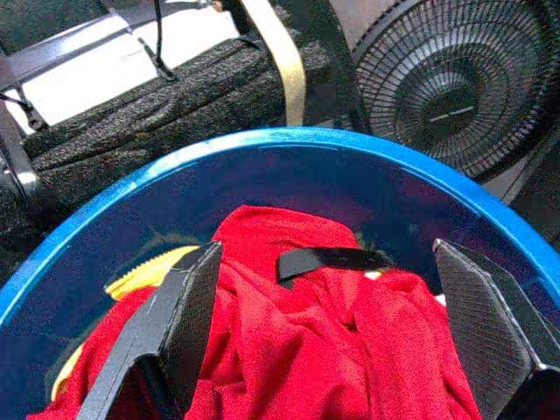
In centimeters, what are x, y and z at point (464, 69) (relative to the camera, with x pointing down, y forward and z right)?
(-18.1, 46.3, 23.5)

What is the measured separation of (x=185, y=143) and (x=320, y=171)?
0.091 meters

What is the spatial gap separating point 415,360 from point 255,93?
0.618 ft

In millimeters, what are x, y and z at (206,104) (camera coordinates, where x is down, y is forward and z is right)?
(-68, 233, -50)

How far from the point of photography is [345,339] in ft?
0.683

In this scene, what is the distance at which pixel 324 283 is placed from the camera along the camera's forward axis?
0.240m

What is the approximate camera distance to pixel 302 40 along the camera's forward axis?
0.807 ft

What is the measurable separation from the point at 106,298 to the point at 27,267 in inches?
2.17

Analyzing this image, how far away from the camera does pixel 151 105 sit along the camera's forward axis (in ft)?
0.746

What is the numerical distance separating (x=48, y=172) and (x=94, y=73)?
7.0 centimetres

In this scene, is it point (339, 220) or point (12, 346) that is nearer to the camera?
point (12, 346)

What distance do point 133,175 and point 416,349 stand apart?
0.197m

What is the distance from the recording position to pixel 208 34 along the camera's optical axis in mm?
242

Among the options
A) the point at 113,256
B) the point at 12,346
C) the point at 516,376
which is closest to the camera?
the point at 516,376

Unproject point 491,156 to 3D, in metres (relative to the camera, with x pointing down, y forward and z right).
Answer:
(-0.082, 0.553, 0.323)

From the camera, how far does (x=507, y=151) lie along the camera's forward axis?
1.790 feet

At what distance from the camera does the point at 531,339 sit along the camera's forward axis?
2.68 inches

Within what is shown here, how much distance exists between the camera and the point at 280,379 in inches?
7.71

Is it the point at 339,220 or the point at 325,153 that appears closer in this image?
the point at 325,153

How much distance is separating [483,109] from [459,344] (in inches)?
19.73

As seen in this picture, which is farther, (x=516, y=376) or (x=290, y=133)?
(x=290, y=133)

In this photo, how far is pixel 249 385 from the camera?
0.190m

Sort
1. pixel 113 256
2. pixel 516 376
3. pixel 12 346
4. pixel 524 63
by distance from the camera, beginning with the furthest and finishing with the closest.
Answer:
pixel 524 63 → pixel 113 256 → pixel 12 346 → pixel 516 376
